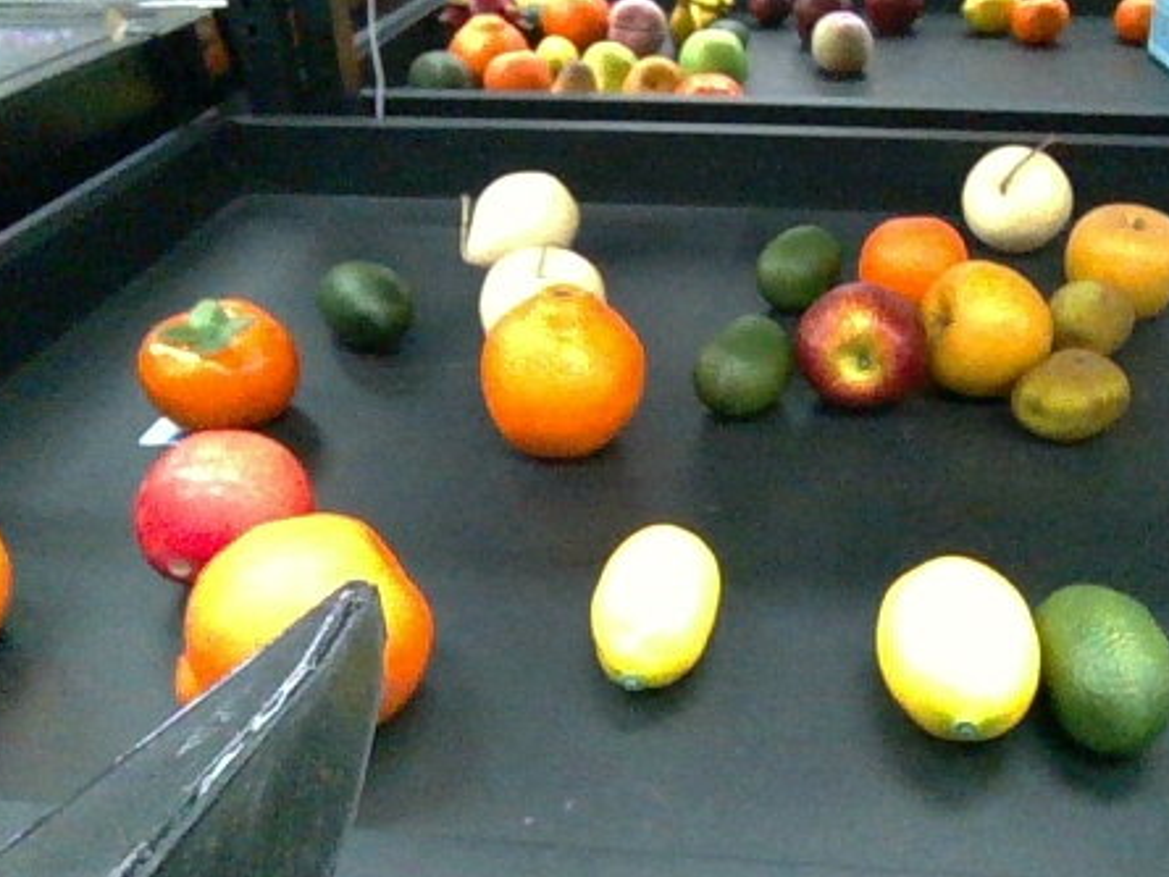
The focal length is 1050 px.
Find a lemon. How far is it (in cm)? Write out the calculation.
Pixel: (960, 641)
Endpoints: (958, 555), (958, 741)
Apparent size = 741 − 555 = 186 px
Physical size ≈ 8.2 cm
Distance = focal length × physical size ÷ apparent size = 1050 × 8.2 ÷ 186 = 46.3 cm
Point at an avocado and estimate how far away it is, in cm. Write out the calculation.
Pixel: (1104, 665)
Endpoints: (1088, 583), (1131, 754)
Apparent size = √((1131 − 1088)² + (754 − 583)²) = 176 px
Physical size ≈ 7.5 cm
Distance = focal length × physical size ÷ apparent size = 1050 × 7.5 ÷ 176 = 44.7 cm
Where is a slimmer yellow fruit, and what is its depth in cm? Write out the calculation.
Pixel: (655, 602)
Endpoints: (627, 690), (681, 528)
Apparent size = √((681 − 627)² + (690 − 528)²) = 171 px
Physical size ≈ 8.3 cm
Distance = focal length × physical size ÷ apparent size = 1050 × 8.3 ÷ 171 = 51.0 cm
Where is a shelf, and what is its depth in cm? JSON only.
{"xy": [768, 783], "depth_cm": 44.2}
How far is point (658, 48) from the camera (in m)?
1.52
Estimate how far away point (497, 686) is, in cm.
48.8
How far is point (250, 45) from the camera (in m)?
1.15
